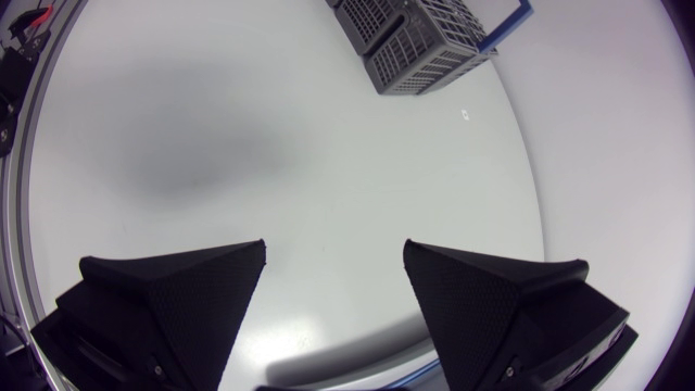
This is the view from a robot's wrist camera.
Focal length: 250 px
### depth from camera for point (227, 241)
Maybe 18.7cm.

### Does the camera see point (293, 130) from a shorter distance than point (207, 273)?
no

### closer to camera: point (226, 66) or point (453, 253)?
Point (453, 253) is closest.

